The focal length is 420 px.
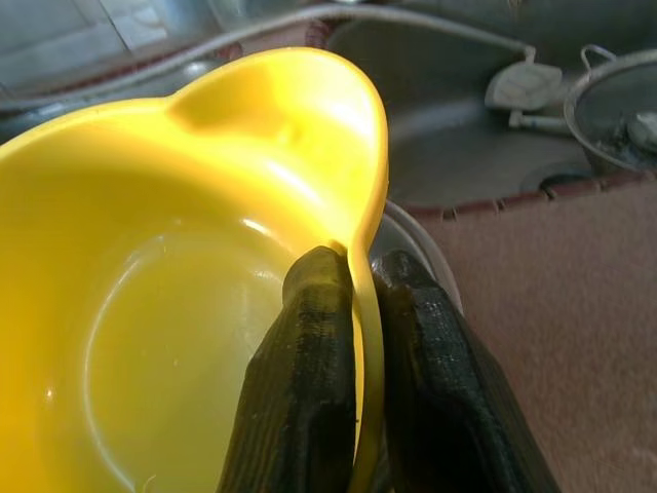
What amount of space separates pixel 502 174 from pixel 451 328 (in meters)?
0.398

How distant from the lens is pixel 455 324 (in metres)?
0.066

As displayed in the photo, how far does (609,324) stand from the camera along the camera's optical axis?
0.129m

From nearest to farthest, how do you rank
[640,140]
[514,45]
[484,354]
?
[484,354], [640,140], [514,45]

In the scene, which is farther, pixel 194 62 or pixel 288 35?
pixel 194 62

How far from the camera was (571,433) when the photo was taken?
0.113 meters

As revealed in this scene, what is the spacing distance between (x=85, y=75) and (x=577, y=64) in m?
0.549

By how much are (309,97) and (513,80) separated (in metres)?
0.408

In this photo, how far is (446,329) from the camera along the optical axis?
2.55 inches

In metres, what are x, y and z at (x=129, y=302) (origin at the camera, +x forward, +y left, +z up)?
(0.139, 0.068, -0.021)

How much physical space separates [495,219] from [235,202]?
0.103 metres

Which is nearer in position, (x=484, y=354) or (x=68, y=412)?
(x=484, y=354)

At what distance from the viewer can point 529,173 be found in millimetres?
412

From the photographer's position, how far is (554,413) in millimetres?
118

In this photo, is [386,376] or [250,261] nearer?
[386,376]

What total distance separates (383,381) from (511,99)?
450 millimetres

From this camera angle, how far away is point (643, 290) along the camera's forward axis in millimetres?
133

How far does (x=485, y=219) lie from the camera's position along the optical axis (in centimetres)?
16.9

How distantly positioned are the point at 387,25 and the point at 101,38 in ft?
1.169

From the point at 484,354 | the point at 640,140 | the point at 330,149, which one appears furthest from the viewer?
the point at 640,140

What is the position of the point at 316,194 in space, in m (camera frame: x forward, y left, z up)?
(0.123, 0.004, 0.013)

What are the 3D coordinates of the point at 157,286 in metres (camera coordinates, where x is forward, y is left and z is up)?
(0.138, 0.058, -0.015)

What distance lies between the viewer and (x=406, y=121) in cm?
48.2
